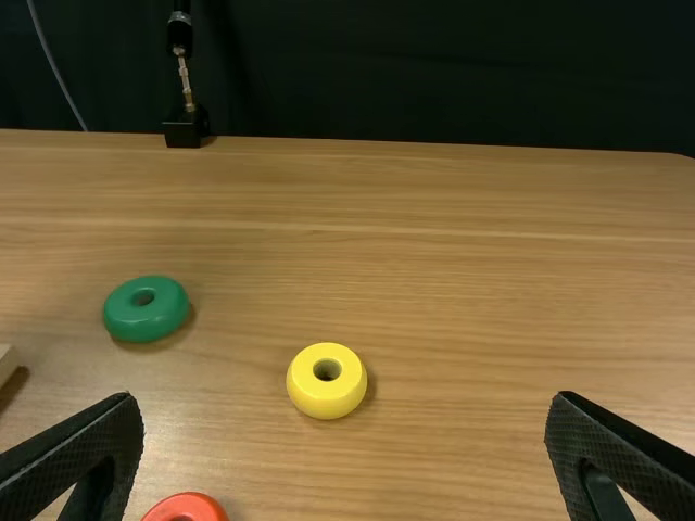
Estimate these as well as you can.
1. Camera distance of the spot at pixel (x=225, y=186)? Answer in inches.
~19.0 in
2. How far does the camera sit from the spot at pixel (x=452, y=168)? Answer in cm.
~53.0 cm
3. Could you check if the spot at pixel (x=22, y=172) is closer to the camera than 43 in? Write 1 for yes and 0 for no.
1
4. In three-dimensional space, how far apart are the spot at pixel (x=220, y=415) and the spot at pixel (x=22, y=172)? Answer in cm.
~45.2 cm
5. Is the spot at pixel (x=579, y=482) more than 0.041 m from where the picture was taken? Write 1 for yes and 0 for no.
1
